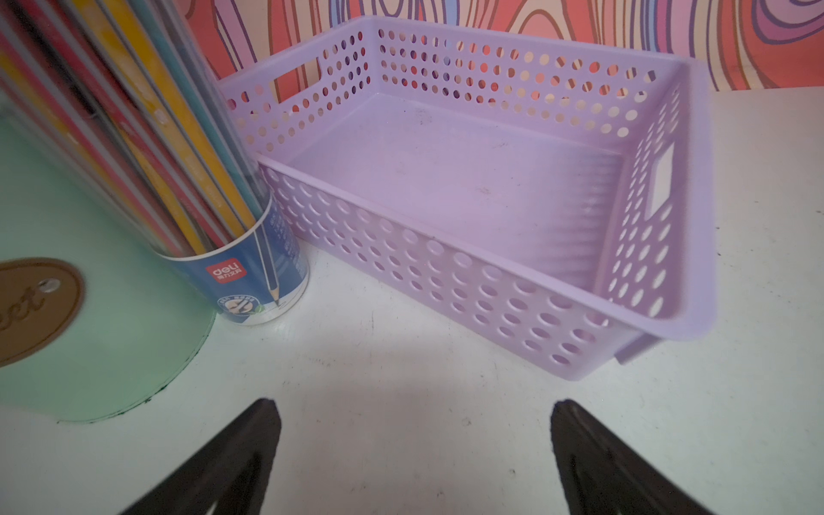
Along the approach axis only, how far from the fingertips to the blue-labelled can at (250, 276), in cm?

7.7 cm

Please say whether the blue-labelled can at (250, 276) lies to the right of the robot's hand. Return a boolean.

false

